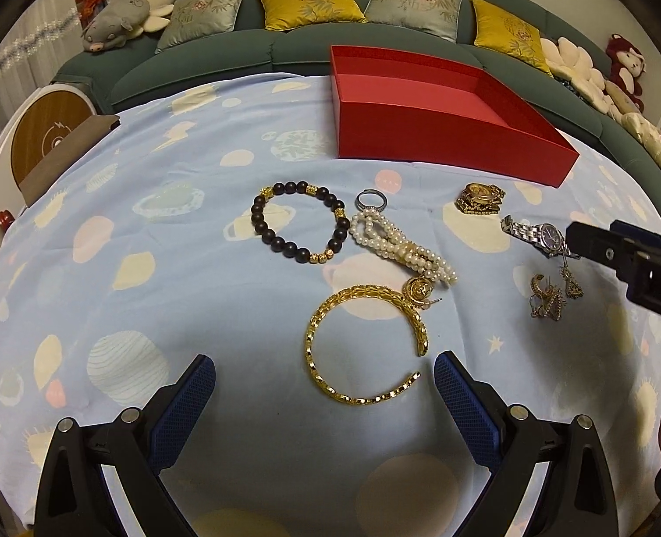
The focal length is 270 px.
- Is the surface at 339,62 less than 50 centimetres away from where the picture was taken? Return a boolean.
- True
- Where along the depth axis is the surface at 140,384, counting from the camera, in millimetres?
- ~104 millimetres
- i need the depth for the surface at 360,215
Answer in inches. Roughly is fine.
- ~6 inches
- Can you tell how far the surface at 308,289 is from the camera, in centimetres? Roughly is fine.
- ~14 centimetres
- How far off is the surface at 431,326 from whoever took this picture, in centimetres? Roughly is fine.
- ~13 centimetres
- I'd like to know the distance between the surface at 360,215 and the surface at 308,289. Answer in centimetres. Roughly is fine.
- ~5 centimetres
